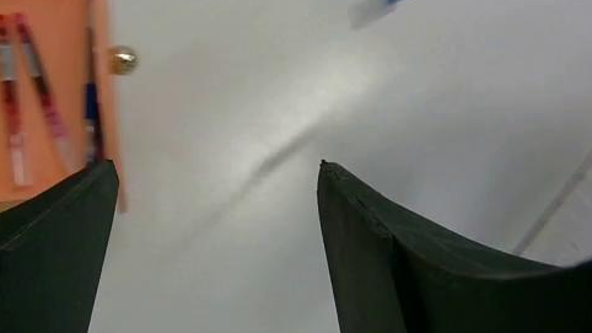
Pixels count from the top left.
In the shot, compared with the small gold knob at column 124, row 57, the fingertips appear lower.
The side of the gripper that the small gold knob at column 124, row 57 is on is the left.
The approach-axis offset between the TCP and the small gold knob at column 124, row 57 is 18.1 cm.
